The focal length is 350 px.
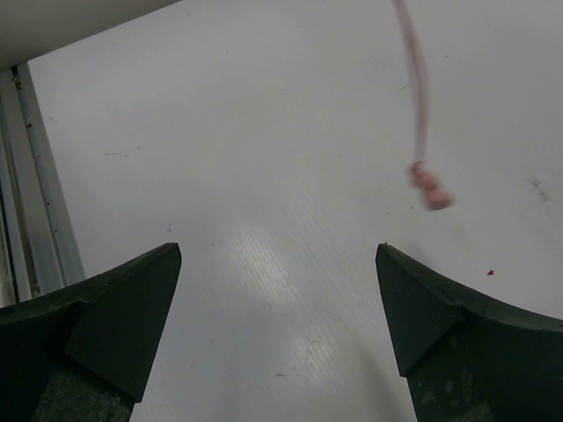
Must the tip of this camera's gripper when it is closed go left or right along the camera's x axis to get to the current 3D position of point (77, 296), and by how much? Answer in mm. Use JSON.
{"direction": "left", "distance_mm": 48}

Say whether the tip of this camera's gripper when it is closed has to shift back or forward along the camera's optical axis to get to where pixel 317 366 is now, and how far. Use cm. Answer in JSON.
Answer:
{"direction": "forward", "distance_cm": 9.8}

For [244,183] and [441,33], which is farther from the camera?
[441,33]

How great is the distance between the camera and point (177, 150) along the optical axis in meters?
0.374

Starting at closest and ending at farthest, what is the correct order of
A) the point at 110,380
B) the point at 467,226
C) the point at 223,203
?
1. the point at 110,380
2. the point at 467,226
3. the point at 223,203

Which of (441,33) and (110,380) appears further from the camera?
(441,33)

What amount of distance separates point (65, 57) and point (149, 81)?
16.1cm

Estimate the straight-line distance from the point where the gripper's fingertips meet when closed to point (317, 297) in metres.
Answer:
0.137

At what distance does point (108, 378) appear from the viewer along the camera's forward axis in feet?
0.303

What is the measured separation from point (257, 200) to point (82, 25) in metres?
0.463

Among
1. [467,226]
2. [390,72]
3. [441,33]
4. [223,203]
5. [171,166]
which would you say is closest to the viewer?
[467,226]

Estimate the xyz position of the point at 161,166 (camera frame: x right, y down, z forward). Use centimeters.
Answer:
(-13.5, -4.4, 36.4)

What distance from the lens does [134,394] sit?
0.107 m

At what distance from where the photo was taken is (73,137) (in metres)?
0.401

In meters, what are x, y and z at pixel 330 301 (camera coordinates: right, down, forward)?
(0.032, 0.073, 0.271)

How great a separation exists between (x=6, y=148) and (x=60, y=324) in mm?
458

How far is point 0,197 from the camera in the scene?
367 millimetres

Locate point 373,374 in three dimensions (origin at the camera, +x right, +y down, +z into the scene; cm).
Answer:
(5.9, 11.7, 24.0)

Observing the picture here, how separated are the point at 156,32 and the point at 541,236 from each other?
54.3 cm

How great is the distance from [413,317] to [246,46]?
17.74 inches

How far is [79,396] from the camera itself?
80mm

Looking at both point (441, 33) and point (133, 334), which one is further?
point (441, 33)

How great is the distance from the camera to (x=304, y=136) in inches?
14.43

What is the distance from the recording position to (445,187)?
1.038 feet

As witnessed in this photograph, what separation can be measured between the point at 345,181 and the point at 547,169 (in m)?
0.187

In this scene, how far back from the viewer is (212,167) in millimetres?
356

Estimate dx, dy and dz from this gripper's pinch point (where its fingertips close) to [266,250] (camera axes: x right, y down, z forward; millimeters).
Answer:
(-14, 17, 151)
